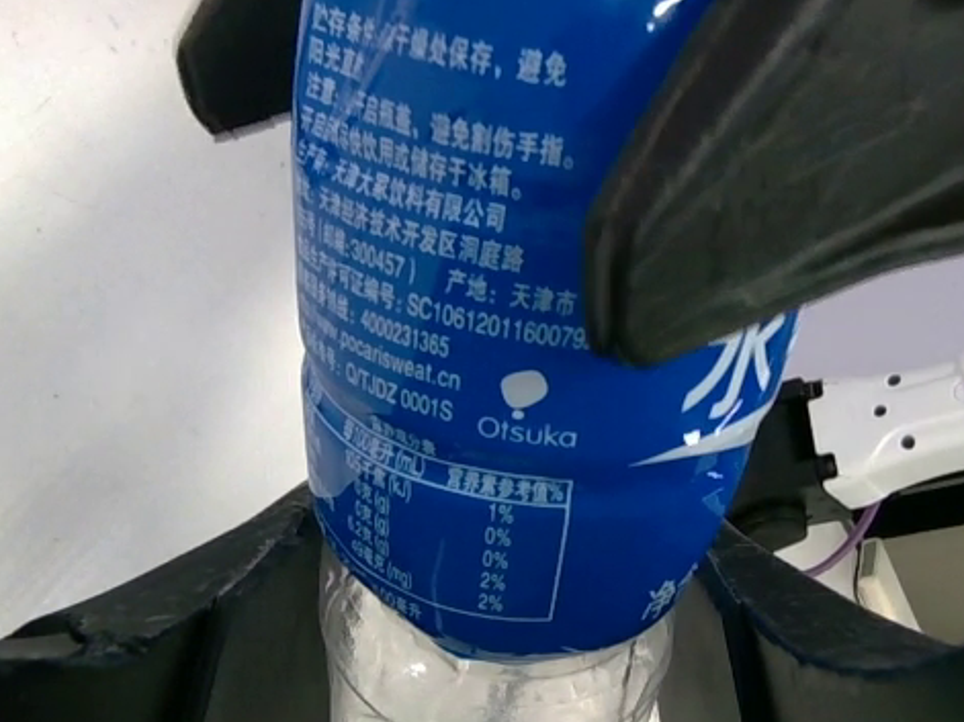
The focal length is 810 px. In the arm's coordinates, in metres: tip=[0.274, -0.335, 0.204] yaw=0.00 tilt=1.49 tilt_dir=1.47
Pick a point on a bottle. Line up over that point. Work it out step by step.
Bottle: pixel (520, 491)
Spot straight below the gripper: (56, 648)
Gap right in the picture ≈ -0.043 m (as if seen from straight overhead; perspective puts the point's pixel right of the landing spot)
Gap up in the picture ≈ -0.029 m (as if seen from straight overhead; perspective puts the point's pixel above the landing spot)
Picture right, in the arm's axes = (cos(yaw), sin(yaw)) = (cos(0.00), sin(0.00)) = (1.000, 0.000)
Picture up, in the arm's axes = (-sin(yaw), cos(yaw)) = (0.000, 1.000)
Move = gap right × picture right + gap up × picture up = -0.043 × (1.000, 0.000) + (-0.029) × (0.000, 1.000) = (-0.043, -0.029) m
New position = tip + move = (0.274, -0.335) + (-0.043, -0.029) = (0.231, -0.364) m
Length of the move = √((-0.043)² + (-0.029)²) = 0.052 m
Lined up before the move (within 0.02 m)? 0.052 ≥ 0.02, so no
